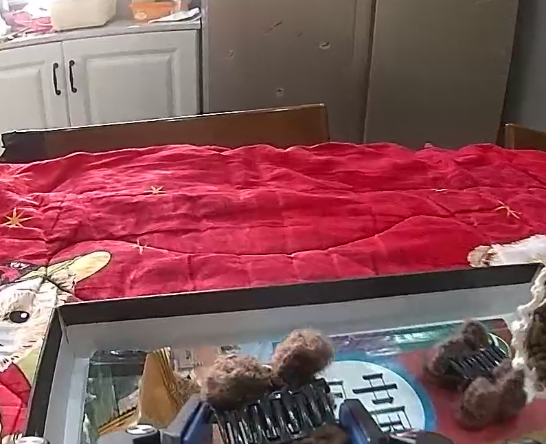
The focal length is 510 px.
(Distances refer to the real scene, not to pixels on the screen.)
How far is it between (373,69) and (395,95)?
0.10 meters

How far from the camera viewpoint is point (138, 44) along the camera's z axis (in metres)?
1.58

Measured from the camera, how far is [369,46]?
4.418 feet

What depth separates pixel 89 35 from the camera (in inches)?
60.76

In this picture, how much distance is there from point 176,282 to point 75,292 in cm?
7.4

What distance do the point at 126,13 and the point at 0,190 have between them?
1.47 metres

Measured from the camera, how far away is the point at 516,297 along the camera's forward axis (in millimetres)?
322

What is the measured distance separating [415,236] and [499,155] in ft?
0.89

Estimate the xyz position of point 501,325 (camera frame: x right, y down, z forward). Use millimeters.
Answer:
(151, 65, 309)

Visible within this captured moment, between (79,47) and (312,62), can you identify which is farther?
(79,47)

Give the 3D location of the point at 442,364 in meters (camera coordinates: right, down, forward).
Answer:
(0.088, 0.072, 0.247)

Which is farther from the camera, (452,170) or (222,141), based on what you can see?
(222,141)

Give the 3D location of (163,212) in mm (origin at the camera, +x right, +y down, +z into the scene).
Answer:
(-95, -10, 436)

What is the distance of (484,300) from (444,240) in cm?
10.7

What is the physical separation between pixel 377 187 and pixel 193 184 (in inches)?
7.23

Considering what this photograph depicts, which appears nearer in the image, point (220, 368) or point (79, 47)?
point (220, 368)

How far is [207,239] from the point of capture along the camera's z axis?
1.332 ft

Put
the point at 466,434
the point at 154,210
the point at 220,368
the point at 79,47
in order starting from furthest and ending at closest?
the point at 79,47 → the point at 154,210 → the point at 466,434 → the point at 220,368

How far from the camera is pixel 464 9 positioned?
1.32m

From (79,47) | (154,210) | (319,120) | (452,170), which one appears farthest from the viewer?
(79,47)

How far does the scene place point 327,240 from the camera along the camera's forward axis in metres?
0.41

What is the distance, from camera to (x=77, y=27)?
5.263 ft

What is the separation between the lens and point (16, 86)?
5.122ft
